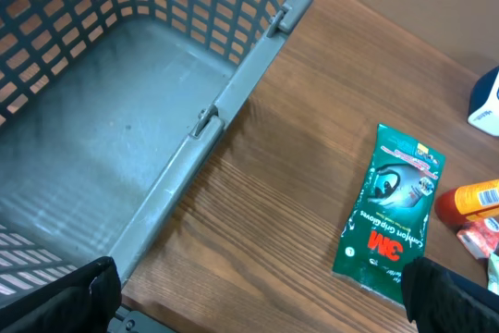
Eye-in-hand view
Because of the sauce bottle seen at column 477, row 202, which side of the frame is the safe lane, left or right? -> left
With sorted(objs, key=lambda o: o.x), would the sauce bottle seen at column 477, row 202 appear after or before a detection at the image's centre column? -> after
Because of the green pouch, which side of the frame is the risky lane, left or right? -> right
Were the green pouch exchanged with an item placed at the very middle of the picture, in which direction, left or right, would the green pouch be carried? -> left
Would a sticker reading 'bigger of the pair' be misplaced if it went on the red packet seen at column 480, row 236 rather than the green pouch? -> yes
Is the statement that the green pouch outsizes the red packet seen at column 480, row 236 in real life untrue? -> no
